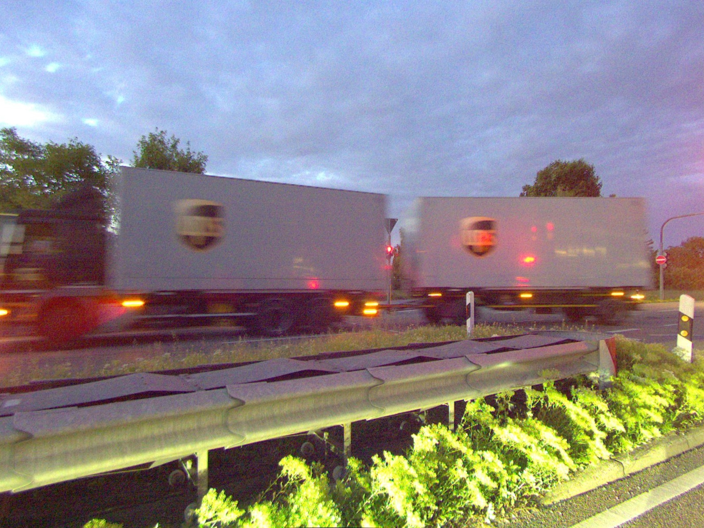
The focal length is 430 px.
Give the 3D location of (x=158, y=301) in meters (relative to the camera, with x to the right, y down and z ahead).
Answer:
(-4.57, 0.84, 10.03)

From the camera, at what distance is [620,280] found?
46.3 feet

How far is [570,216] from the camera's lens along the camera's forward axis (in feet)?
46.5

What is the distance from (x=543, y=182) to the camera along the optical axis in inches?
1561

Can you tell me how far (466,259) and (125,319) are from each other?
386 inches

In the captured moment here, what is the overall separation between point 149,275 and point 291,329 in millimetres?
3731

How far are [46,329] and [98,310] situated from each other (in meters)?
1.06

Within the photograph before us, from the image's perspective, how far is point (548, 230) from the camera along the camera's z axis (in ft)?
46.2

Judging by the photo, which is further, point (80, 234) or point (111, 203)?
point (80, 234)

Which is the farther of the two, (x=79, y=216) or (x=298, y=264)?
(x=298, y=264)

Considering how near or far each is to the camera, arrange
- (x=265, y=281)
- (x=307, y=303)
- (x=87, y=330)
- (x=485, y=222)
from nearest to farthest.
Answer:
1. (x=87, y=330)
2. (x=265, y=281)
3. (x=307, y=303)
4. (x=485, y=222)

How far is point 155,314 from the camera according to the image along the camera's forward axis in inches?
394

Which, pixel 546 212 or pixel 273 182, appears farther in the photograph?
pixel 546 212

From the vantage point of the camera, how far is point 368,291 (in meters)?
12.6

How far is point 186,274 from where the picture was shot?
10.3 meters

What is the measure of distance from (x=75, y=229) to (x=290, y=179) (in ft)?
19.1

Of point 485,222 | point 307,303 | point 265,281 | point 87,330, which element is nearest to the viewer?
point 87,330

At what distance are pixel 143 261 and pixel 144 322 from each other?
1.35 metres

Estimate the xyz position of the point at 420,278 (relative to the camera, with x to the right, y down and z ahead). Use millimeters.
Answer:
(2337, 469, 14887)

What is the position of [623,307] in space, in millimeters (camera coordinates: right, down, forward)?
(8699, 1337, 14269)

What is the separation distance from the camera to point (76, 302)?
9886 mm

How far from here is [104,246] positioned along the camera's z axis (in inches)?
377

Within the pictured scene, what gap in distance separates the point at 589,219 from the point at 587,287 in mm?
2073
